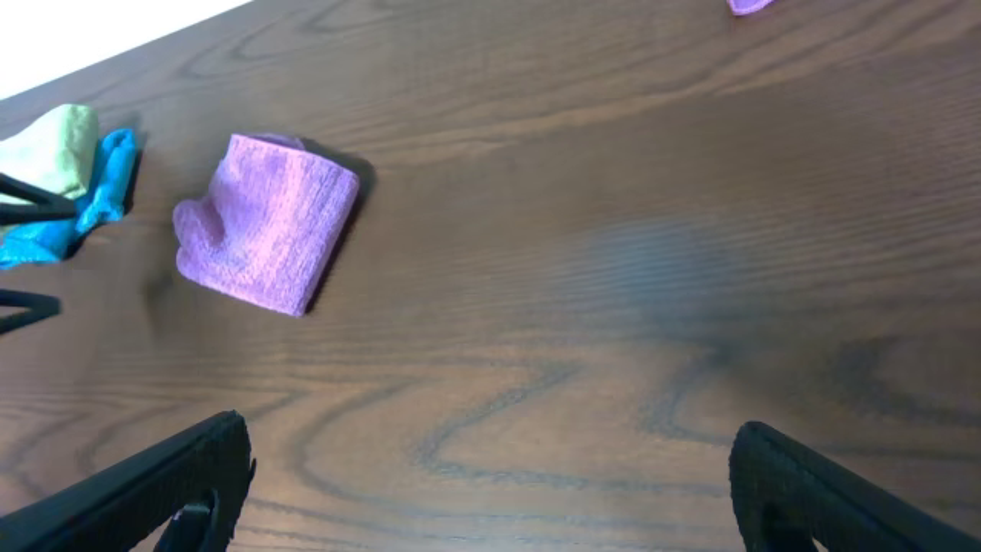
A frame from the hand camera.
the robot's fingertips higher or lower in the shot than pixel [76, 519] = higher
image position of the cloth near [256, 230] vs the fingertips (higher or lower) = higher
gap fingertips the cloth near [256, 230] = 37 centimeters
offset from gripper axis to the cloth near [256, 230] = 19 centimeters left, then 7 centimeters down
